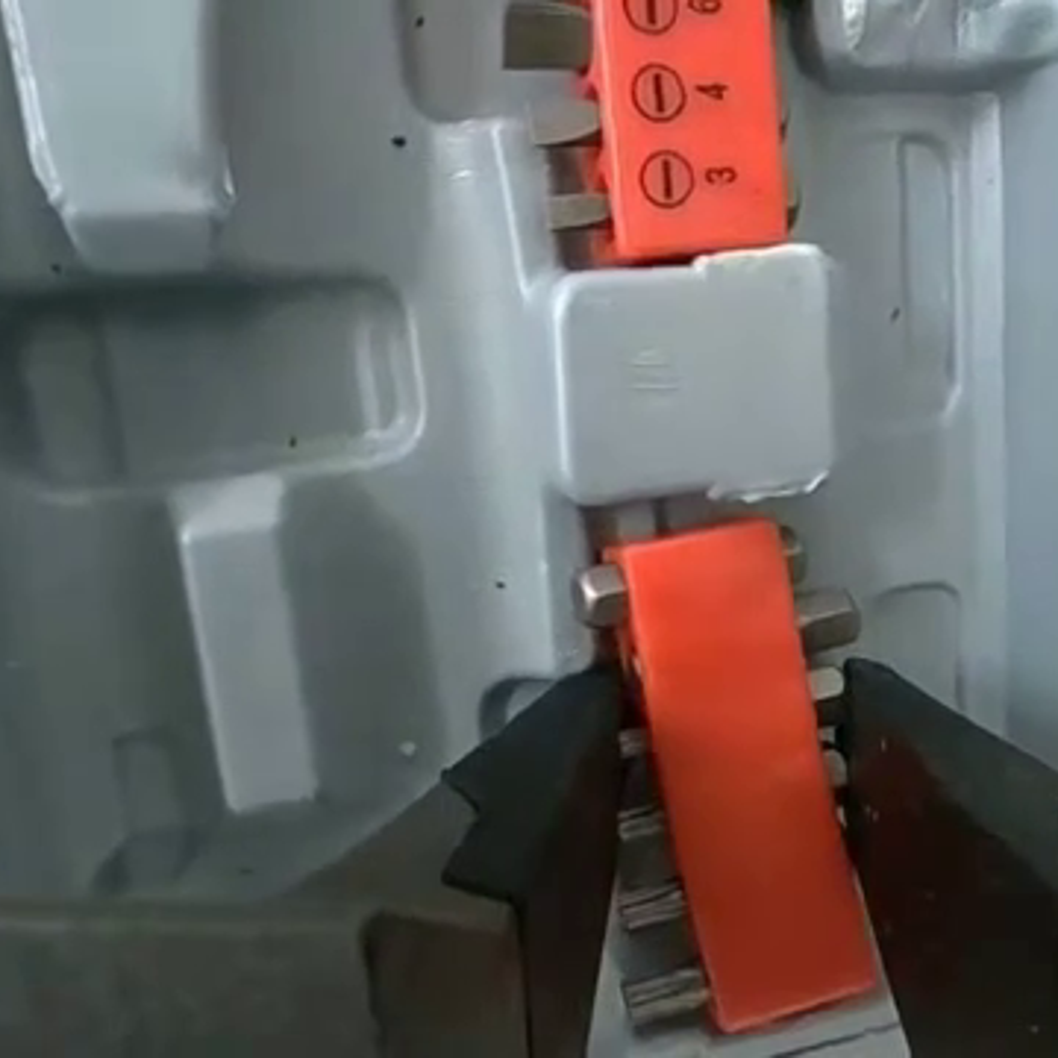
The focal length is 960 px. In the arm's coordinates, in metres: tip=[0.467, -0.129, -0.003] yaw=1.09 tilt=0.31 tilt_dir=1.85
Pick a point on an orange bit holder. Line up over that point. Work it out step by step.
Orange bit holder: at (736, 824)
Going straight down, the gripper lands at: (724, 704)
Gap right in the image: about -0.005 m
Gap up in the image: about -0.006 m
Image right, in the arm's axes = (cos(yaw), sin(yaw)) = (cos(1.09), sin(1.09)) = (0.462, 0.887)
Image up, in the arm's axes = (-sin(yaw), cos(yaw)) = (-0.887, 0.462)
Move = gap right * image right + gap up * image up = -0.005 * (0.462, 0.887) + (-0.006) * (-0.887, 0.462) = (0.003, -0.007) m
Target = tip + move = (0.467, -0.129) + (0.003, -0.007) = (0.470, -0.136) m
Length of the move = sqrt(0.003^2 + (-0.007)^2) = 0.008 m
Lined up to begin with (within 0.02 m)? 0.008 < 0.02, so yes
